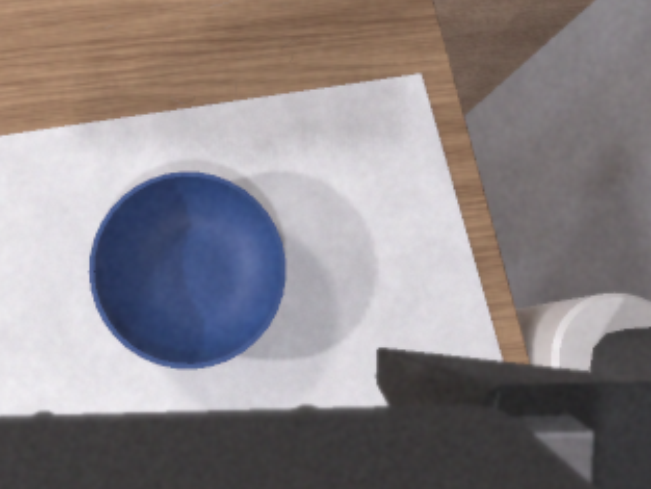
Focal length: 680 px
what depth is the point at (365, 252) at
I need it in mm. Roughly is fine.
447 mm from the camera.

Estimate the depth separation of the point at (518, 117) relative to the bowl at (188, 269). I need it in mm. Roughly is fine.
The point at (518, 117) sits 607 mm further back.

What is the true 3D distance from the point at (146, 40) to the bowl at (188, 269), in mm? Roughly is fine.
My estimate is 162 mm.

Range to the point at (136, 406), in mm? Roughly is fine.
402 mm, roughly.

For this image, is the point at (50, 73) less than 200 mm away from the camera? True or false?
false

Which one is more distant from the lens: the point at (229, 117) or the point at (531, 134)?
The farther one is the point at (531, 134).

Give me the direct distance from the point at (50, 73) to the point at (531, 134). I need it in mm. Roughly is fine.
roughly 741 mm

